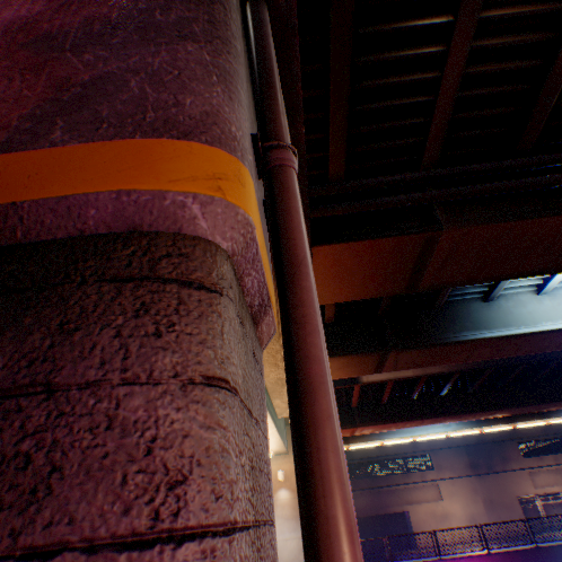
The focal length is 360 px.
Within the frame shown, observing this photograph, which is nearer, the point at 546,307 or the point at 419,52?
the point at 419,52

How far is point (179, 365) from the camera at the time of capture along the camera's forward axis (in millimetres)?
1148

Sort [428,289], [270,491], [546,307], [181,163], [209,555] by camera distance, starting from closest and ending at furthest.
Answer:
1. [209,555]
2. [181,163]
3. [270,491]
4. [428,289]
5. [546,307]

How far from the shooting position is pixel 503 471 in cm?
3605

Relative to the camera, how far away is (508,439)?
37.8m

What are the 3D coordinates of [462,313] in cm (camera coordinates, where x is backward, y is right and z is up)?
(-1151, 589, -109)

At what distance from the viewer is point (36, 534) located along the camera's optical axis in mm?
860

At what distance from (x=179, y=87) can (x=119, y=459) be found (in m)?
1.74

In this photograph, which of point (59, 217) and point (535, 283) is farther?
point (535, 283)

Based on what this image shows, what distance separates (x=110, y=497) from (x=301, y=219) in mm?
1541

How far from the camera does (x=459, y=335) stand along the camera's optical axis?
11.1 m

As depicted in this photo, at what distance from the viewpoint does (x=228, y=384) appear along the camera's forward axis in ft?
4.00

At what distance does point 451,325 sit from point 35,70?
11731 mm

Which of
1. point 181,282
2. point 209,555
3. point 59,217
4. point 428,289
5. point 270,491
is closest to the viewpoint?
point 209,555

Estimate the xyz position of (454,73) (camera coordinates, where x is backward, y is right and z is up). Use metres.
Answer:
(-5.78, 2.68, 3.15)

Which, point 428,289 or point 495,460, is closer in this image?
point 428,289

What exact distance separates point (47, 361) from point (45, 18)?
7.85 ft

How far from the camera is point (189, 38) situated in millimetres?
2223

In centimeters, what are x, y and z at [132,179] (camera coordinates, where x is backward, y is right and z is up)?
(-151, -59, 40)

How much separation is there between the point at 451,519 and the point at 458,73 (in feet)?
138

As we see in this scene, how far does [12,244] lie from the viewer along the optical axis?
143cm

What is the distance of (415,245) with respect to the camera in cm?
688

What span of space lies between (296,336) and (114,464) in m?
0.85
